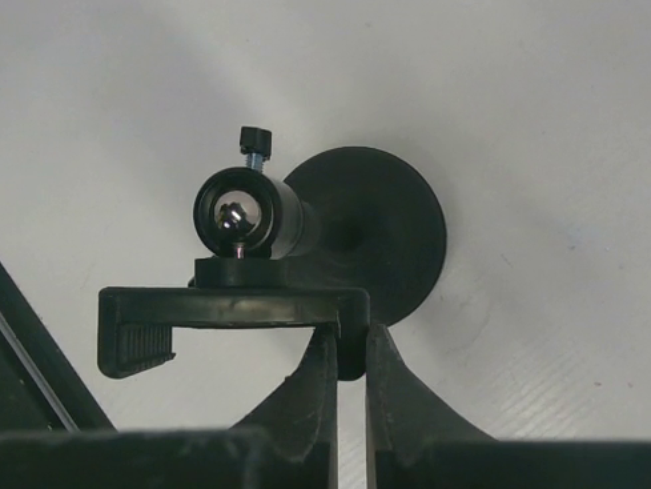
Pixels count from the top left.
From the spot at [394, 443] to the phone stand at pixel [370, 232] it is 0.239 m.
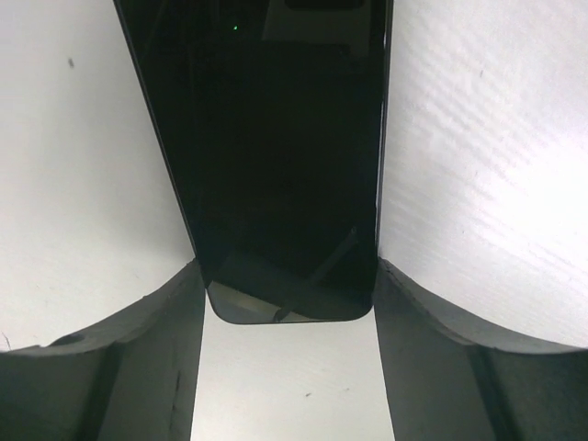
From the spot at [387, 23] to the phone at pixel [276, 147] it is 0.046 m.
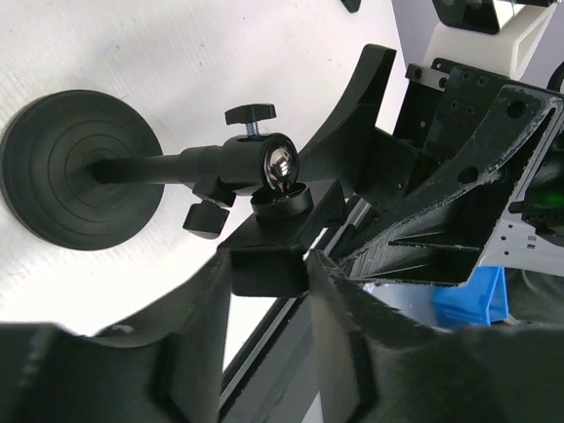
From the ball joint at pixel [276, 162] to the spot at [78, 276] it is 0.192 m.
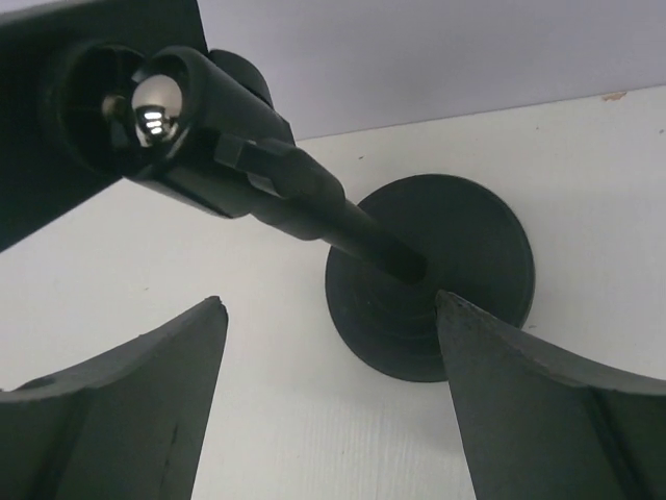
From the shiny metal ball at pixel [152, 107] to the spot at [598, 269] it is 0.195 m.
